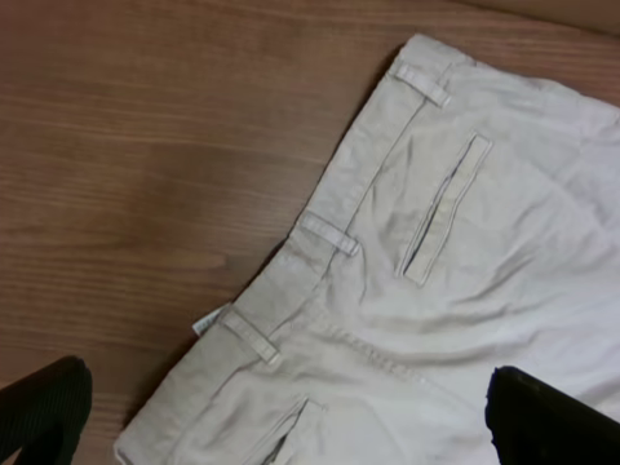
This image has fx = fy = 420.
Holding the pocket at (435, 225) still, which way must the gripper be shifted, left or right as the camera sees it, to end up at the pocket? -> Right.
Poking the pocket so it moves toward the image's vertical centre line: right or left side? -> Right.
